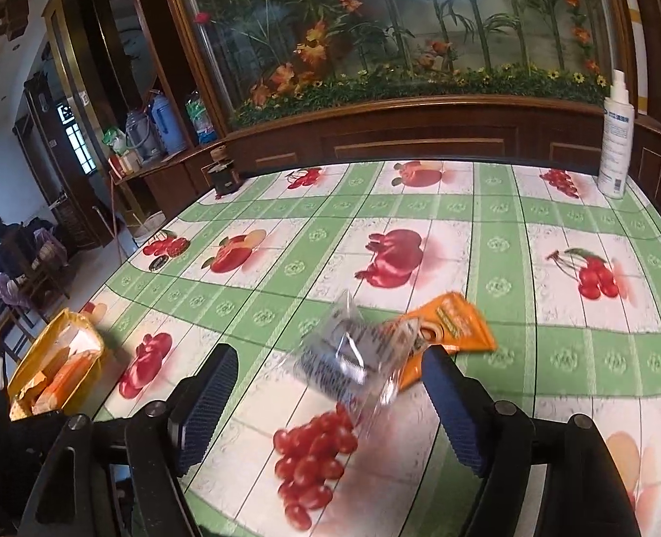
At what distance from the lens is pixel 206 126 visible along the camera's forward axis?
1301 mm

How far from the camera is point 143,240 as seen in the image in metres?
1.686

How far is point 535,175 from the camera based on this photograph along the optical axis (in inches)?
13.31

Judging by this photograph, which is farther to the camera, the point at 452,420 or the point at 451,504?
the point at 451,504

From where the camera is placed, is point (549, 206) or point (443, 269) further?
point (549, 206)

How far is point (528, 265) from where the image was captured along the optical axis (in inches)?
9.05

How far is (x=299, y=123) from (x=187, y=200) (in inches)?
30.22

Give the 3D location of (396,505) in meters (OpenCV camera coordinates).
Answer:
(0.037, 0.133, 0.126)

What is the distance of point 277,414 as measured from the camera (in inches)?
7.52

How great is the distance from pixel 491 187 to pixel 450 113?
0.736 meters

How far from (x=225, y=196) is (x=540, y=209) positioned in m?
0.532

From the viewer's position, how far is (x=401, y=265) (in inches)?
10.95

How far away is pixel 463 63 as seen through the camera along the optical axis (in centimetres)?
81.3

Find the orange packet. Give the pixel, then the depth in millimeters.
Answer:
(453, 327), 191 millimeters

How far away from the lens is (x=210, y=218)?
0.490m

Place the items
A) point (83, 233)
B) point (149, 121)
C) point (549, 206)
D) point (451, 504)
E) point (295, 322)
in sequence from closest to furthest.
1. point (451, 504)
2. point (295, 322)
3. point (549, 206)
4. point (149, 121)
5. point (83, 233)

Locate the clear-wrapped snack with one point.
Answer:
(349, 357)

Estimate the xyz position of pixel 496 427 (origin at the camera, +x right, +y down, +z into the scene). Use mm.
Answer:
(46, 44, 65)

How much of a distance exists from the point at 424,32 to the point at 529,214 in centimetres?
95.2
